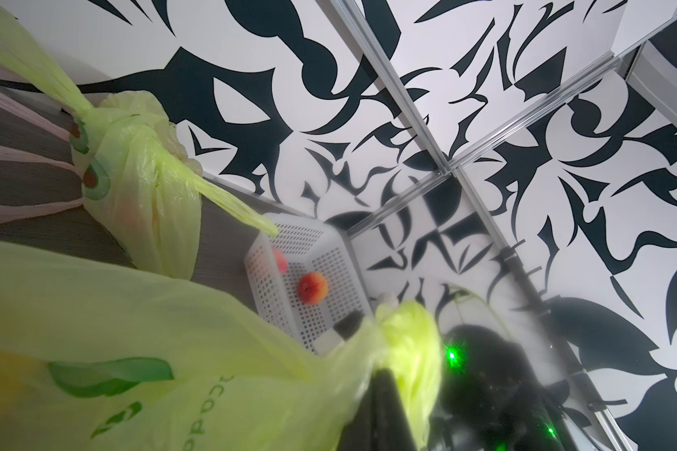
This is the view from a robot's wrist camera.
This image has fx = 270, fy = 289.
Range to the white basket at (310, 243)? 66.9 cm
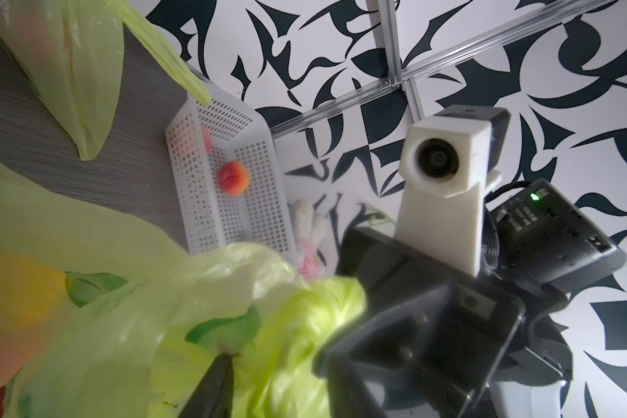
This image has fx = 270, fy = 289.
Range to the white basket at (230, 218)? 59.3 cm
